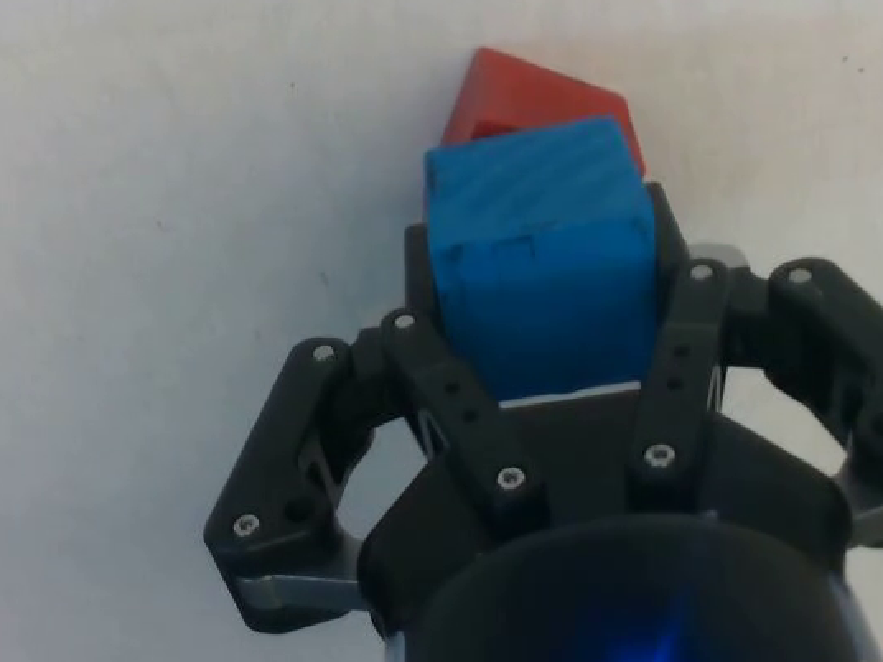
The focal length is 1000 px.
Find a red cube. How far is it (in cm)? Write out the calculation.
Position in the image: (524, 99)
Edges: (458, 95), (631, 121)
Size in pixels = √((631 − 458)² + (121 − 95)²) = 175 px
True size ≈ 5.1 cm
Depth = focal length × true size ÷ size in pixels = 1000 × 5.1 ÷ 175 = 29.1 cm
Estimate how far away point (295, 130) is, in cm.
32.1
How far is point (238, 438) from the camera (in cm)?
40.7
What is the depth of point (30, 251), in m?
0.353
